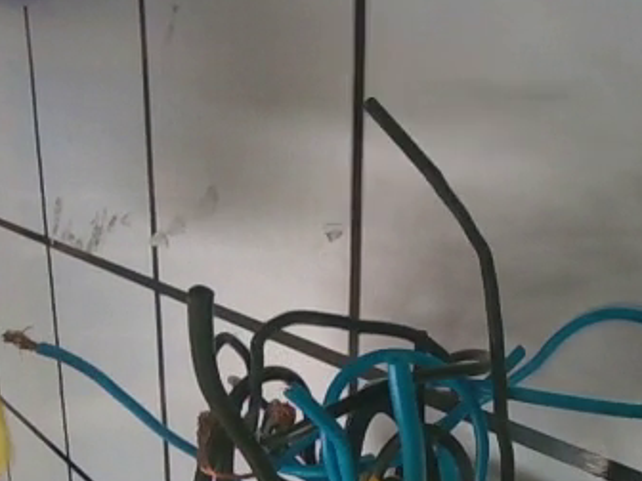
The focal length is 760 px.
| the spot at x=532, y=39 depth (from camera) | 126 mm |
| the spot at x=409, y=146 distance from viewpoint | 151 mm |
| depth at the spot at x=62, y=312 | 327 mm |
| distance between the spot at x=591, y=348 and the spot at x=409, y=146 | 54 mm |
| the spot at x=583, y=226 depth estimate | 120 mm |
| measured depth of the spot at x=128, y=27 | 245 mm |
